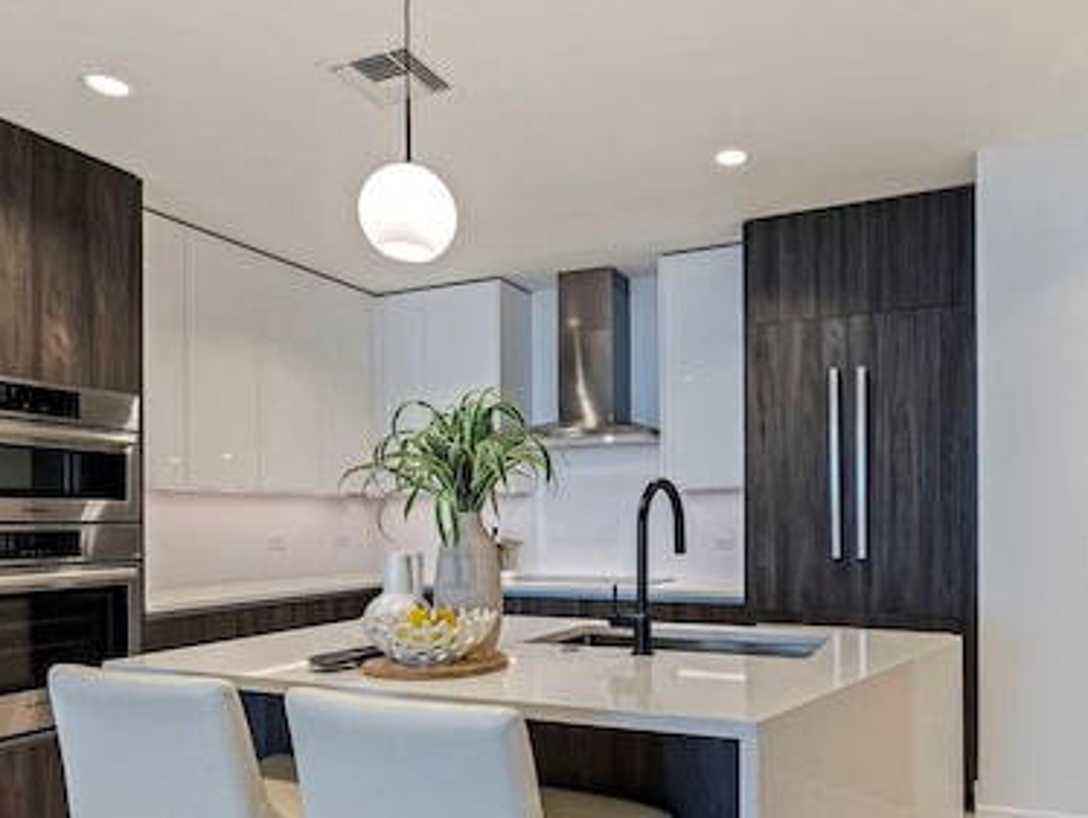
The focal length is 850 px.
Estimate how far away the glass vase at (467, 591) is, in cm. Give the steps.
Edges: (461, 514), (473, 654)
True size ≈ 31.4 cm
Apparent size = sqrt((473 - 461)^2 + (654 - 514)^2) = 141 px
Depth = focal length * true size / apparent size = 850 * 31.4 / 141 = 189.3 cm
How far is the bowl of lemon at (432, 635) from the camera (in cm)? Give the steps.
Edges: (364, 631), (494, 639)
True size ≈ 25.7 cm
Apparent size = sqrt((494 - 364)^2 + (639 - 631)^2) = 130 px
Depth = focal length * true size / apparent size = 850 * 25.7 / 130 = 168.0 cm
